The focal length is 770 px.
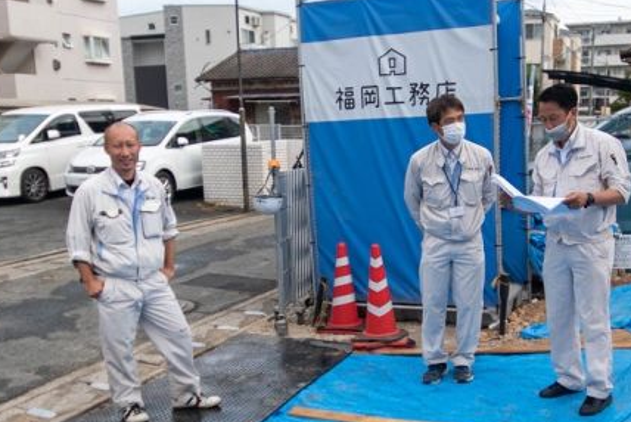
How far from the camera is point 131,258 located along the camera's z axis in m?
4.37

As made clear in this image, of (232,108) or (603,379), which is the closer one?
(603,379)

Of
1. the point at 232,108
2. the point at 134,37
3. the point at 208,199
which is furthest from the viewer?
the point at 134,37

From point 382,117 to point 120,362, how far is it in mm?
2968

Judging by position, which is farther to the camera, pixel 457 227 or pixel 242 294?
pixel 242 294

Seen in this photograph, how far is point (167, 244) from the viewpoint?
15.1 feet

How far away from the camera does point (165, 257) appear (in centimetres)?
458

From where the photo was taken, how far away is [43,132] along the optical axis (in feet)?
49.2

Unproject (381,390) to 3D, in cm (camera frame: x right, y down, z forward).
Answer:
(43, 116, 484)

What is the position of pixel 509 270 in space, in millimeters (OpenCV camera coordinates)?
(1645, 508, 6331)

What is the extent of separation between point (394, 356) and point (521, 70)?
2.40 m

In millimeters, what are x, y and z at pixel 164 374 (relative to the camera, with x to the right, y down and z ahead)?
(-1043, 1149, 5389)

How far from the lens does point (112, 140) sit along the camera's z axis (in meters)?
4.30

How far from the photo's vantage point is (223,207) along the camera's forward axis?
14245 millimetres

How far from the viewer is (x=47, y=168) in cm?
1497

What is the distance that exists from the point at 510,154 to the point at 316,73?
1.76m

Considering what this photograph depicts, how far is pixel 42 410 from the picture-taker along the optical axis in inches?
190

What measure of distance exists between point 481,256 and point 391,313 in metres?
1.22

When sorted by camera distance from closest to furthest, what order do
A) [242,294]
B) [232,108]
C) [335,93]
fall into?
[335,93] → [242,294] → [232,108]

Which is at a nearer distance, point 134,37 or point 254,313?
point 254,313

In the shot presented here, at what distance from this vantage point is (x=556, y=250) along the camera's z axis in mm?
4393

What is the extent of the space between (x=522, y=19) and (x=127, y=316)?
3679mm

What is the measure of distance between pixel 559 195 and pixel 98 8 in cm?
3090
